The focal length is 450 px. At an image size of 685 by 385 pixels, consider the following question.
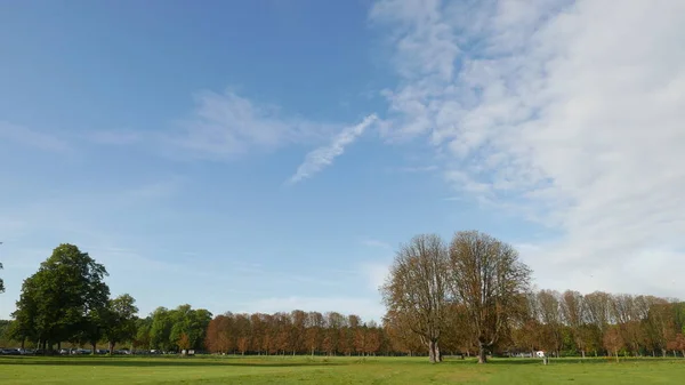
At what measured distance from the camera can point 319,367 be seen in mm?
59781

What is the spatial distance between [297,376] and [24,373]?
22.8 metres

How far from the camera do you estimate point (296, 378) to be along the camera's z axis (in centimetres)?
3500

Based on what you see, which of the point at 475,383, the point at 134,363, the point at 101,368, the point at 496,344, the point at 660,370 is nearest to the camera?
the point at 475,383

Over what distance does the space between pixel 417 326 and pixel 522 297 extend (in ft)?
60.0

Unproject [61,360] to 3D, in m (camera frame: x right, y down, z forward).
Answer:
(-44.29, 26.41, 70.88)

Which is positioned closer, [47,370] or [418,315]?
[47,370]

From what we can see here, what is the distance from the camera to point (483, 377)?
119 feet

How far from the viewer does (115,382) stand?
29953 mm

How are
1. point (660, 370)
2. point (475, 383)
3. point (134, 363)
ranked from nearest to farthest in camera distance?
point (475, 383), point (660, 370), point (134, 363)

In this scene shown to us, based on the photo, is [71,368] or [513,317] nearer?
[71,368]

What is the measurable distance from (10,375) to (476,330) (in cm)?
6334

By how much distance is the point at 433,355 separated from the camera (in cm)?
7625

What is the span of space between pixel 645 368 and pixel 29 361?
76552 mm

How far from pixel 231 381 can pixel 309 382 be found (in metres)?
5.65

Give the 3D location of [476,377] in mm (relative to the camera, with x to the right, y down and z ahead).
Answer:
(10779, 14861, 36188)

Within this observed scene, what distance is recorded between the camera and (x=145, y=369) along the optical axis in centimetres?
4922

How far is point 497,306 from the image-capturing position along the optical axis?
72.4m

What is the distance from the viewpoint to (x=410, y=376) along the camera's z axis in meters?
37.4

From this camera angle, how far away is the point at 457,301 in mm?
79938

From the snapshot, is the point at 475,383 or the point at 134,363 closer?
the point at 475,383

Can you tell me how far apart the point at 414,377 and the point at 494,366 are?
2642 centimetres

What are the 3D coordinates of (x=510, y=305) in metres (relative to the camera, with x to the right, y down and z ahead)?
(27.53, 18.48, 73.62)
